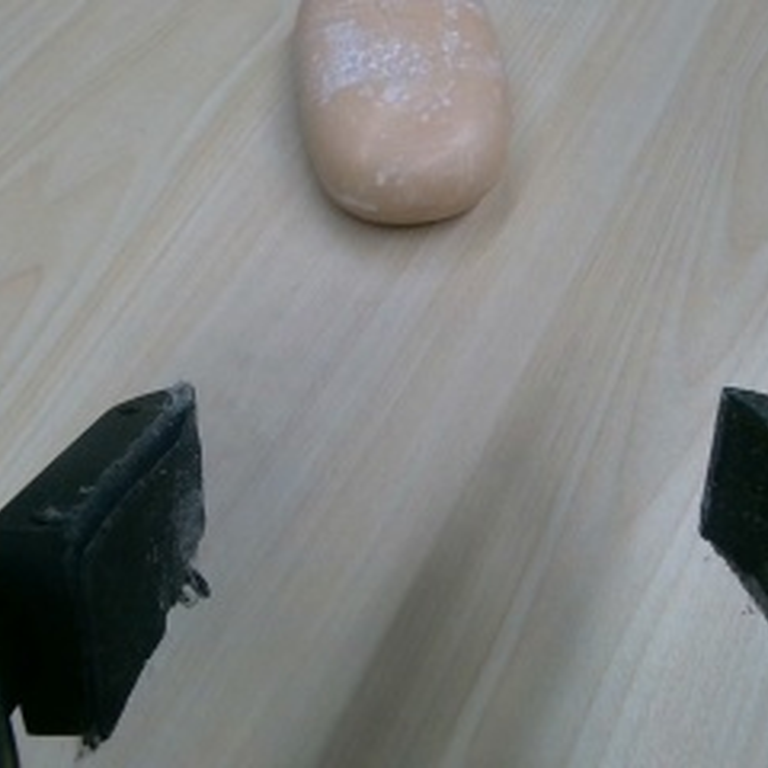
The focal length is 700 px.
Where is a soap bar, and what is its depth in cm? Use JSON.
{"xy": [404, 113], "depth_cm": 17.6}
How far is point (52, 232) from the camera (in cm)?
19.2
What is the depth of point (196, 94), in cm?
21.1
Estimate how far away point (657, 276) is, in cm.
18.5
